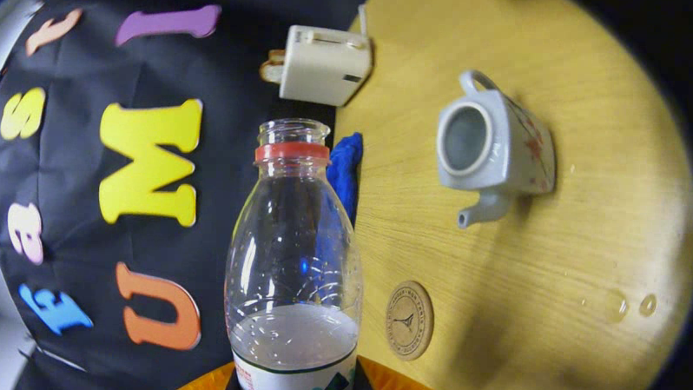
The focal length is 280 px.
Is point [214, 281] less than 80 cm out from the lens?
yes

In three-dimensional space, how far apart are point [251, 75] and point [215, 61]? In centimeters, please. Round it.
about 10 cm

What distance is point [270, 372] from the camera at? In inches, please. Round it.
about 3 in

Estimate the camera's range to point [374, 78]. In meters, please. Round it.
about 0.42 m

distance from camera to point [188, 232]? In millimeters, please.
about 535 mm

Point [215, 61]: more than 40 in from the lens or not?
no

